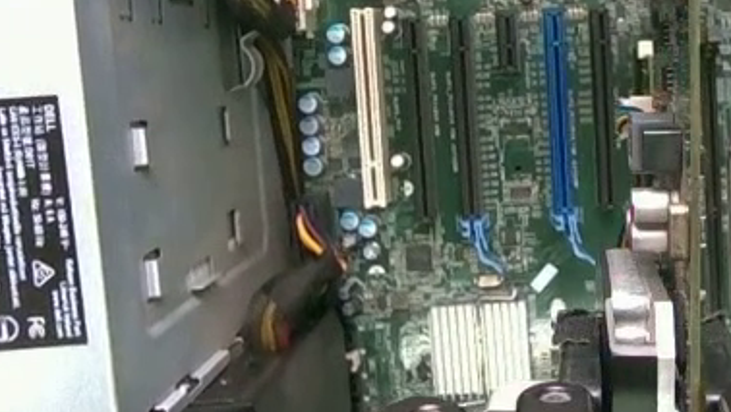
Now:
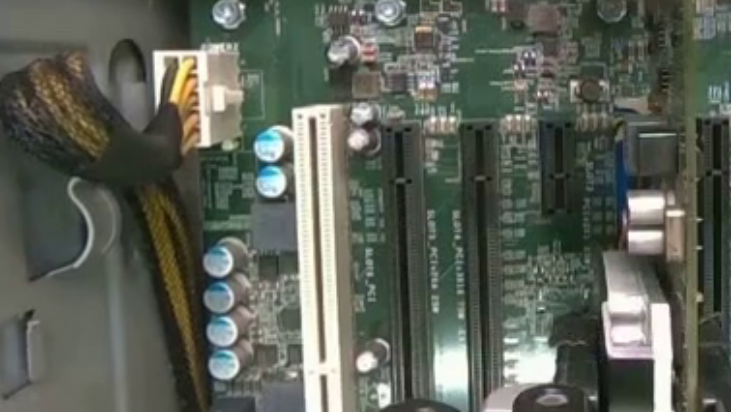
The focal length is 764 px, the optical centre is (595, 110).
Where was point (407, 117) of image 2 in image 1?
[416, 15]
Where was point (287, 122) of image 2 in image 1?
[345, 20]
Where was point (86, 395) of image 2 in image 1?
[246, 163]
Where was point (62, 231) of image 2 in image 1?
[236, 68]
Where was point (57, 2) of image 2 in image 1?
out of view
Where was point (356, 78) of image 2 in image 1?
out of view
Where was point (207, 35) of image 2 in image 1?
out of view
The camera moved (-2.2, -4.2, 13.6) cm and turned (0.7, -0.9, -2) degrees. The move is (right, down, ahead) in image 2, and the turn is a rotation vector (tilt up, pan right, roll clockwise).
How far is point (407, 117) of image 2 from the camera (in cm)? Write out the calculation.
In image 1: (416, 15)
Lens distortion: small
Without the rotation = (416, 15) rotated by (-0.7, 0.9, 2) degrees = (432, 19)
Parallax in y = 19 − 117 = -98 px
Pixels from centre = 19 − 110 = -91 px
Depth = (focal length × move down − pixels from centre × move ahead) ÷ parallax = (764 × (-4.2) − (-91) × 13.6) ÷ (-98) = (-3208.8 − (-1237.6)) ÷ (-98) = -1971.2 ÷ (-98) = 20.1 cm
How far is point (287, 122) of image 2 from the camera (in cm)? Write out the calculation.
In image 1: (345, 20)
Lens distortion: small
Without the rotation = (345, 20) rotated by (-0.7, 0.9, 2) degrees = (362, 21)
Parallax in y = 21 − 122 = -101 px
Pixels from centre = 21 − 110 = -89 px
Depth = (focal length × move down − pixels from centre × move ahead) ÷ parallax = (764 × (-4.2) − (-89) × 13.6) ÷ (-101) = (-3208.8 − (-1210.4)) ÷ (-101) = -1998.4 ÷ (-101) = 19.8 cm
